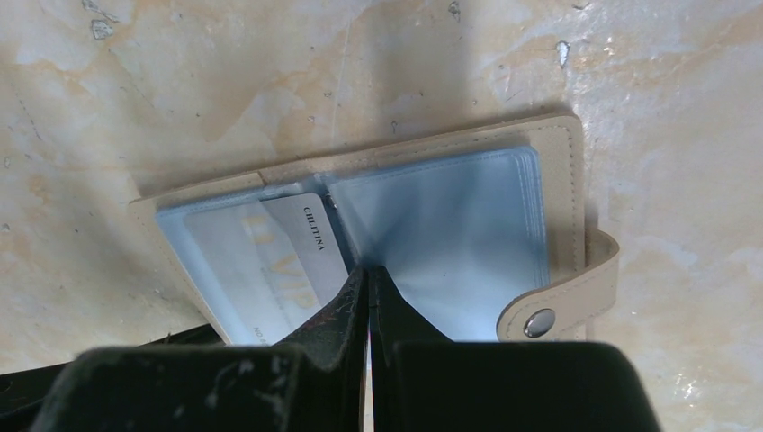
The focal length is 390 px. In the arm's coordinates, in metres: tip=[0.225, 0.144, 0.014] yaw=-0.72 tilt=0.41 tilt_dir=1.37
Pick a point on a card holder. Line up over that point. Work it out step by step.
Card holder: pixel (578, 292)
Going straight down, the gripper lands at: (374, 265)
Gap right in the image ≈ 0.066 m
Gap up in the image ≈ 0.018 m (as if seen from straight overhead; perspective puts the point's pixel below the landing spot)
Image right, in the arm's axes = (cos(yaw), sin(yaw)) = (cos(-0.72), sin(-0.72)) = (0.752, -0.659)
Image up, in the arm's axes = (-sin(yaw), cos(yaw)) = (0.659, 0.752)
Move = gap right × image right + gap up × image up = 0.066 × (0.752, -0.659) + 0.018 × (0.659, 0.752) = (0.061, -0.030) m
New position = tip + move = (0.225, 0.144) + (0.061, -0.030) = (0.286, 0.114) m
Distance to move = √(0.061² + (-0.030)²) = 0.068 m
Already lined up (within 0.02 m)? 0.068 ≥ 0.02, so no
